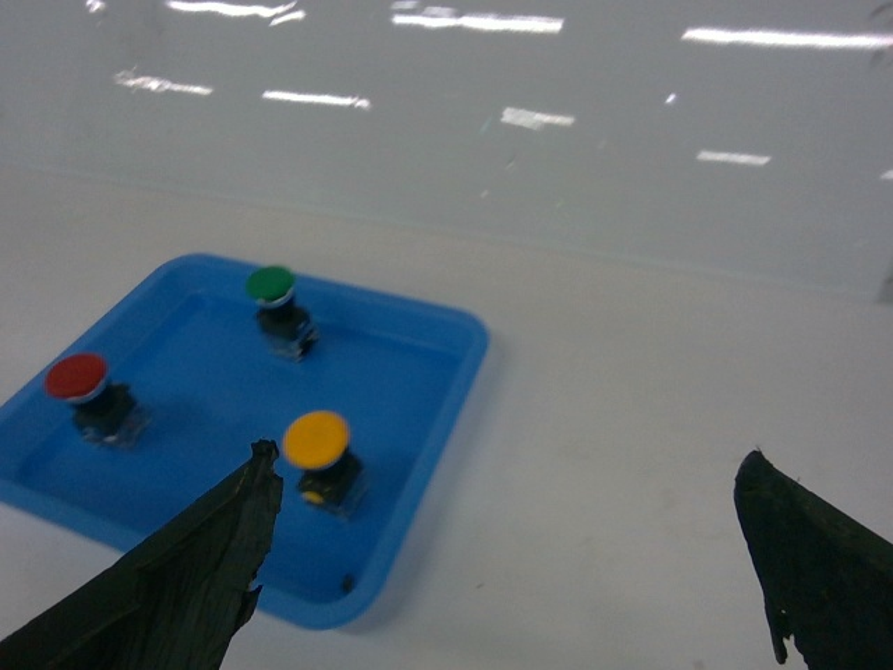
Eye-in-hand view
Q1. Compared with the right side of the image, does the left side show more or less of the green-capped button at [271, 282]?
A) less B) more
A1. B

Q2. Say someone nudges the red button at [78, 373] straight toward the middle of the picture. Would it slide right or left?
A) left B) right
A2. B

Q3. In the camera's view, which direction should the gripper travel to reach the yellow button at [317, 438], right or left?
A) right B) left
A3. B

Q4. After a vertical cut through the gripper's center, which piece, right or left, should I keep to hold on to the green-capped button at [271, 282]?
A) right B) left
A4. B

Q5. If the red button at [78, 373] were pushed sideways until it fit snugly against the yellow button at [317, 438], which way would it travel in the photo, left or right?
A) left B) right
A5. B

